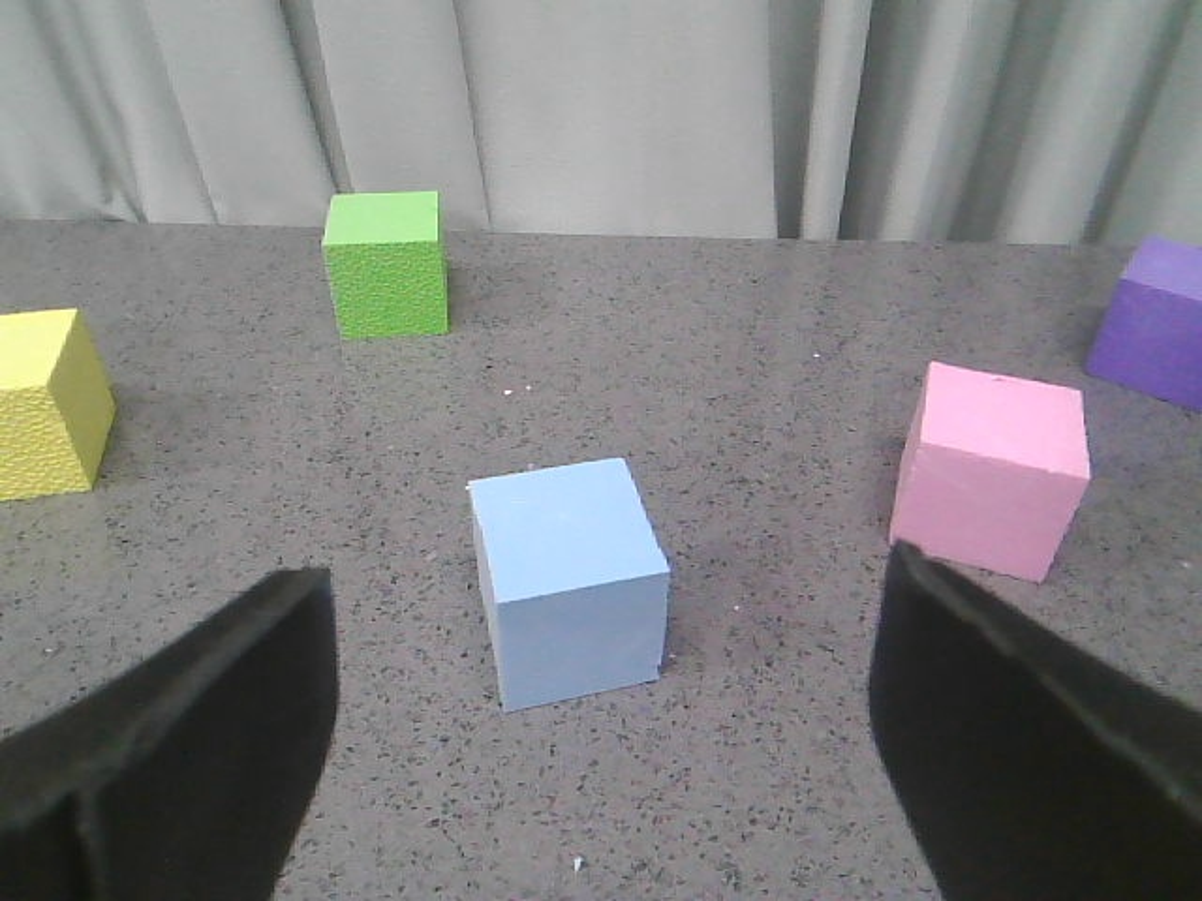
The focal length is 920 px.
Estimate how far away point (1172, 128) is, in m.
0.61
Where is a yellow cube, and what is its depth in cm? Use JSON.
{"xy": [57, 398], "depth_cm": 39.4}
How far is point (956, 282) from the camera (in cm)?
58.6
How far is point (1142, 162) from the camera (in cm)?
63.4
